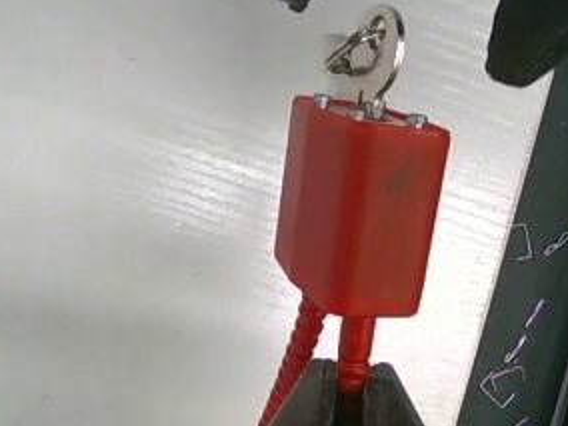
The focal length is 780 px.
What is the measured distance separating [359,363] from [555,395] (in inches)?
7.21

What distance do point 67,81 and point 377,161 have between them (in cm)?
16.4

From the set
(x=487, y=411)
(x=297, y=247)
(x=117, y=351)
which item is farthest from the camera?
(x=487, y=411)

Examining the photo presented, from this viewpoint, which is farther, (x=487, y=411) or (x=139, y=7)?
(x=487, y=411)

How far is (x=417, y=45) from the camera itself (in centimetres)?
26.2

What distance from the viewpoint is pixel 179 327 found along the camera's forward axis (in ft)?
0.826

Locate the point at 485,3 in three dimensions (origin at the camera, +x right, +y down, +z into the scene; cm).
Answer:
(6.9, -7.1, 26.5)

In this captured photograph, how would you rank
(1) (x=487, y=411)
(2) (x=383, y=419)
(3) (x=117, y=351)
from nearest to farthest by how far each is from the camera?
(2) (x=383, y=419), (3) (x=117, y=351), (1) (x=487, y=411)

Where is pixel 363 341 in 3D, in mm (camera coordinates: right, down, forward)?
(13, 21, 123)

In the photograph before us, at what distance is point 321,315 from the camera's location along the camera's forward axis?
0.132 m

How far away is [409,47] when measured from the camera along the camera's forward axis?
0.262 m

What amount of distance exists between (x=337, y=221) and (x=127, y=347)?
0.151 metres

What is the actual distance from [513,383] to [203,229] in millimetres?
126

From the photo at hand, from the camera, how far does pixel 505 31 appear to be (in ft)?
0.434

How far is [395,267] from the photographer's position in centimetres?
11.7

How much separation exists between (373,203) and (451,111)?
0.517 ft

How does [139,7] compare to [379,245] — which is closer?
[379,245]

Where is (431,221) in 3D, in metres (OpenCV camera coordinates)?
(0.023, 0.001, 0.118)

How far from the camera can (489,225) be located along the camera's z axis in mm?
262

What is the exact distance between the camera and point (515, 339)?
0.913 ft

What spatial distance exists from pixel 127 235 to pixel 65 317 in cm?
3.2

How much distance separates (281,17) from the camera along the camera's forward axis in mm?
258

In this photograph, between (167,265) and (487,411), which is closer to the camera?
(167,265)
